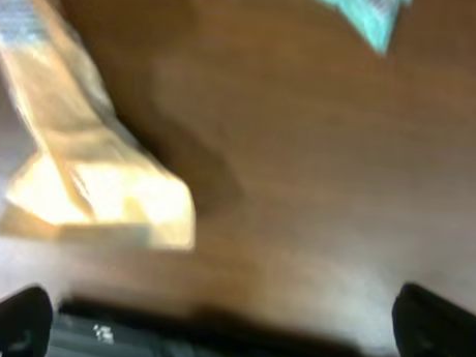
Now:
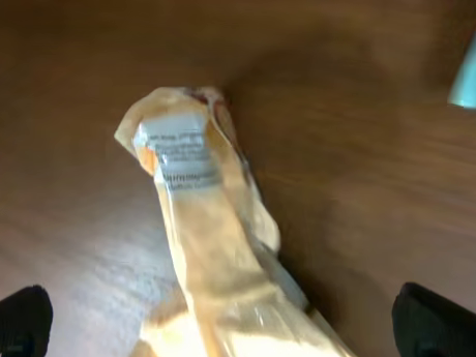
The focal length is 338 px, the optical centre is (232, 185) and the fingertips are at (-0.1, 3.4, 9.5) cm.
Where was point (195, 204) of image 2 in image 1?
[29, 53]
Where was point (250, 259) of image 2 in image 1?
[87, 108]
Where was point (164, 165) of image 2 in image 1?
out of view
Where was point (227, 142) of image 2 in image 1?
[49, 3]
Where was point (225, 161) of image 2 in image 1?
[51, 22]
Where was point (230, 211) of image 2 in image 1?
[63, 65]
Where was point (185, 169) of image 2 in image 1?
[15, 24]
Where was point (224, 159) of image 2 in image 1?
[50, 20]
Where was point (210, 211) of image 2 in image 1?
[44, 61]
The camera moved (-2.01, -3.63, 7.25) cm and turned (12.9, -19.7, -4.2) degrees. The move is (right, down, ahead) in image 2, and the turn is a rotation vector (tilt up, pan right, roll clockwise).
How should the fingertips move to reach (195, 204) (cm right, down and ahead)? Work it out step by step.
Same point in image 1: (29, 53)
Lens distortion: small
Corrected for the turn = (29, 53) rotated by (-12.9, 19.7, 4.2) degrees = (177, 138)
Disparity in y = 138 - 204 = -66 px
Pixels from centre = 138 - 185 = -47 px
Depth = (focal length · move down - pixels from centre · move ahead) / disparity = (338 · (-3.63) - (-47) · 7.25) / (-66) = (-1226.94 - (-340.75)) / (-66) = -886.19 / (-66) = 13.4 cm
Right of the camera = (x - centre x) · depth / focal length = (195 - 232) · 13.4 / 338 = -1.5 cm
Down from the camera = (y - centre y) · depth / focal length = (204 - 185) · 13.4 / 338 = 0.8 cm
From the fingertips = (right, down, depth) - fingertips = (-1.5, 0.8, 13.4) - (-0.1, 3.4, 9.5) = (-1.4, -2.6, 3.9) cm
Between the fingers? no
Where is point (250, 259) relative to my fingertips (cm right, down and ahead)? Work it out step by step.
Same point in image 1: (87, 108)
Lens distortion: small
Corrected for the turn = (87, 108) rotated by (-12.9, 19.7, 4.2) degrees = (216, 184)
Disparity in y = 184 - 259 = -75 px
Pixels from centre = 184 - 185 = -1 px
Depth = (focal length · move down - pixels from centre · move ahead) / disparity = (338 · (-3.63) - (-1) · 7.25) / (-75) = (-1226.94 - (-7.25)) / (-75) = -1219.69 / (-75) = 16.3 cm
Right of the camera = (x - centre x) · depth / focal length = (250 - 232) · 16.3 / 338 = 0.9 cm
Down from the camera = (y - centre y) · depth / focal length = (259 - 185) · 16.3 / 338 = 3.6 cm
From the fingertips = (right, down, depth) - fingertips = (0.9, 3.6, 16.3) - (-0.1, 3.4, 9.5) = (1.0, 0.2, 6.8) cm
Between the fingers? no
